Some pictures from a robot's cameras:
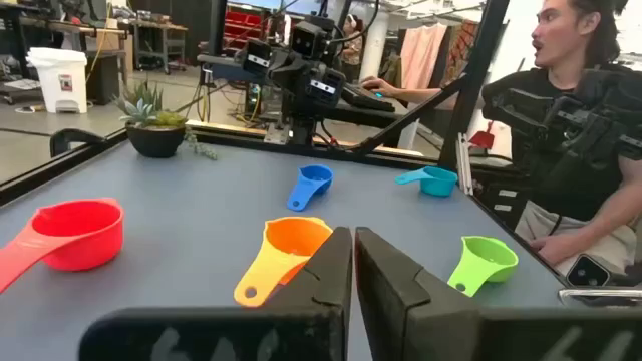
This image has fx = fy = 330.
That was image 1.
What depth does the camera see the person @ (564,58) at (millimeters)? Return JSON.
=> {"value_mm": 746}
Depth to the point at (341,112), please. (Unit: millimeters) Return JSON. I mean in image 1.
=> {"value_mm": 1109}
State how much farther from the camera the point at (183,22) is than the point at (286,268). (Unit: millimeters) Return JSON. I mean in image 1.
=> {"value_mm": 4782}
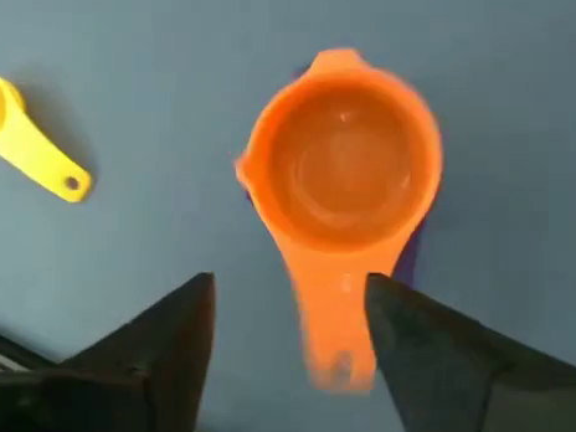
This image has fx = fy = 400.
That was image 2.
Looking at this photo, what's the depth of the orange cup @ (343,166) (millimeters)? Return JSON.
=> {"value_mm": 223}
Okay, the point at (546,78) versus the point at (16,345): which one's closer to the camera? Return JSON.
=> {"value": "point at (546,78)"}
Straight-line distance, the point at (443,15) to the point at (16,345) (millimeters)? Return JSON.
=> {"value_mm": 405}
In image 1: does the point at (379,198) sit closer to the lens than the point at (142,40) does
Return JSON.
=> {"value": true}
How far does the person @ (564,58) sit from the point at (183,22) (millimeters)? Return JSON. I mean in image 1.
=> {"value_mm": 5613}
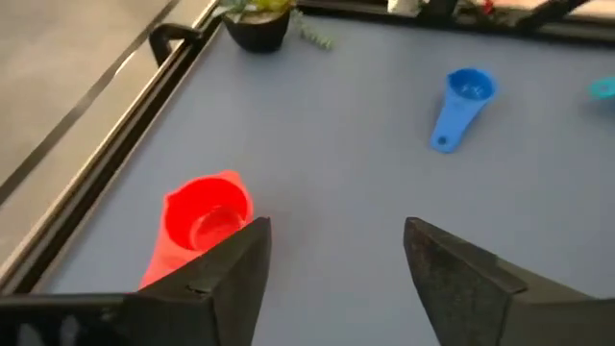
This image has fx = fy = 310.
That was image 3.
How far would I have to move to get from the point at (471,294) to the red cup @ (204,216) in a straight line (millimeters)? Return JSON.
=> {"value_mm": 278}
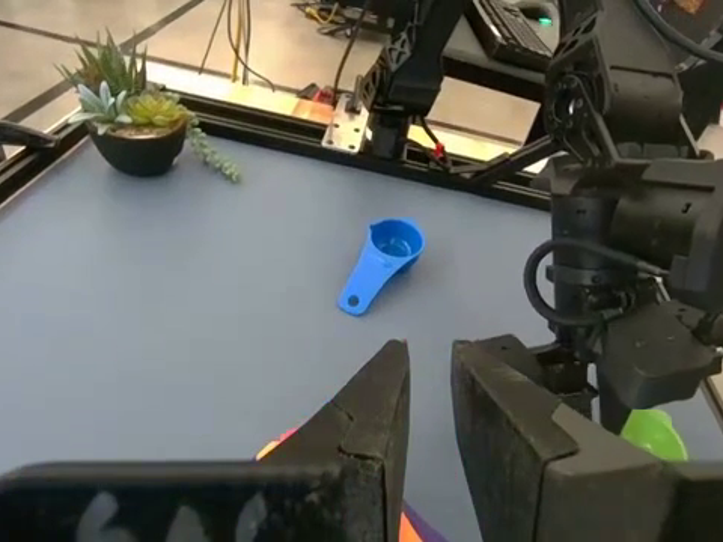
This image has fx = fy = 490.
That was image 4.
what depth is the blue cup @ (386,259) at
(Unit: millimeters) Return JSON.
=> {"value_mm": 487}
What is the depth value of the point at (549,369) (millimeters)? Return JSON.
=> {"value_mm": 315}
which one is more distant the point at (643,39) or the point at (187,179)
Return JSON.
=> {"value": "point at (187,179)"}
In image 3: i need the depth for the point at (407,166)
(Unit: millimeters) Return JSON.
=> {"value_mm": 351}
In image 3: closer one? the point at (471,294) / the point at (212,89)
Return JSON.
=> {"value": "point at (471,294)"}
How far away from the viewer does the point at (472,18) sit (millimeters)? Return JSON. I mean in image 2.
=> {"value_mm": 216}
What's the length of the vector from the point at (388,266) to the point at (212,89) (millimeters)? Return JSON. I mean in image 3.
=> {"value_mm": 321}
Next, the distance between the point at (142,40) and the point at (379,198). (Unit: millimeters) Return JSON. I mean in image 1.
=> {"value_mm": 5549}
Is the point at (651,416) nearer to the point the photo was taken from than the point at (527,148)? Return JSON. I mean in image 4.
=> {"value": true}
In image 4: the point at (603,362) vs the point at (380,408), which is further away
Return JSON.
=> {"value": "point at (603,362)"}
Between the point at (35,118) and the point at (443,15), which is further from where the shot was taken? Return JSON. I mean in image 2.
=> {"value": "point at (35,118)"}
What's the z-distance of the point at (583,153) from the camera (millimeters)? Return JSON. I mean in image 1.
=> {"value_mm": 621}
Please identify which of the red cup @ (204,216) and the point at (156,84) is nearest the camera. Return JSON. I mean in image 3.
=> {"value": "red cup @ (204,216)"}
